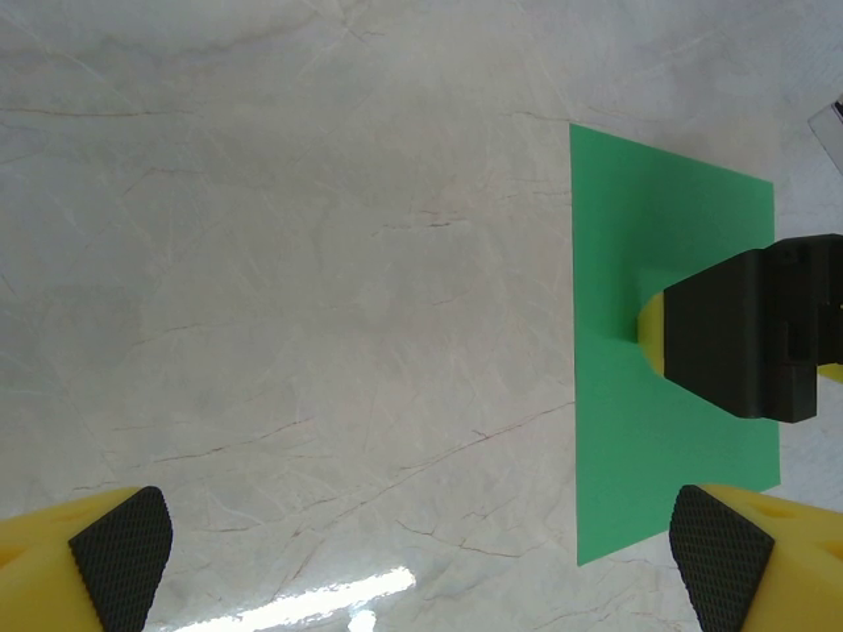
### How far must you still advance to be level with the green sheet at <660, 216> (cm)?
18.4

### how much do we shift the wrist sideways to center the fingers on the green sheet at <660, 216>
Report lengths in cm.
right 12.3

